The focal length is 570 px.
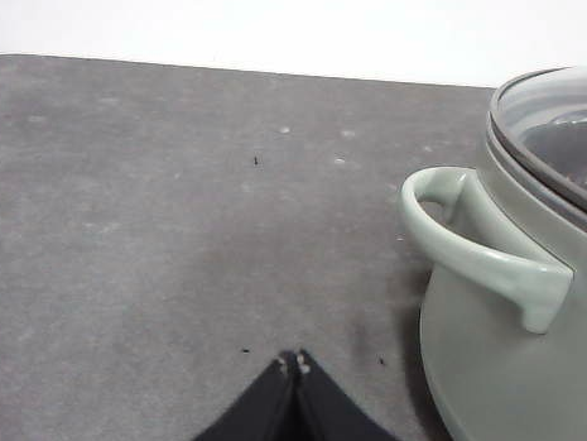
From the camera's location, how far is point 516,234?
7.42 inches

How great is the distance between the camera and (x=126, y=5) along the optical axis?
714mm

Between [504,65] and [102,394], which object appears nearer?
[102,394]

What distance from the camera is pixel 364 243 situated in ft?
1.329

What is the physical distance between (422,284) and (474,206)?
0.159 metres

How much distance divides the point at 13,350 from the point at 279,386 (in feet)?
0.747

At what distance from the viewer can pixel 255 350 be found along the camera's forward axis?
30.0 centimetres

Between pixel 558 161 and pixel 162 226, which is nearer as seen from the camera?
pixel 558 161

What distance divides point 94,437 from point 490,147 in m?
0.204

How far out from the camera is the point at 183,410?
10.31 inches

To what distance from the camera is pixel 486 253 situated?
17.1 centimetres

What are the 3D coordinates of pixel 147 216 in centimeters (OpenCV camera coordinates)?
(-10.5, -0.3, 41.2)

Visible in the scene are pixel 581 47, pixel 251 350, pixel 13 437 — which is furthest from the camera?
pixel 581 47

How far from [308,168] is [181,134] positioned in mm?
133

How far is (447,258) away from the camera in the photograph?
179mm

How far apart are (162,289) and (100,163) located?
0.186 metres

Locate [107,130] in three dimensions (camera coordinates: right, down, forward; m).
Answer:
(-0.173, -0.083, 0.542)

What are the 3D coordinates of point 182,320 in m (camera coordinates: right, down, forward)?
(-0.062, 0.056, 0.316)

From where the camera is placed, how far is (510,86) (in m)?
0.269

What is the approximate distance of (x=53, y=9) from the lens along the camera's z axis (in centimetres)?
71.3

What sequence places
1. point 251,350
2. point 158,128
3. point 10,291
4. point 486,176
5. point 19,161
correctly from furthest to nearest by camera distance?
point 158,128 > point 19,161 > point 10,291 > point 251,350 > point 486,176

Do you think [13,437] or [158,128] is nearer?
[13,437]

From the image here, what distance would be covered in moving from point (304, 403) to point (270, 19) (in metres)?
0.687
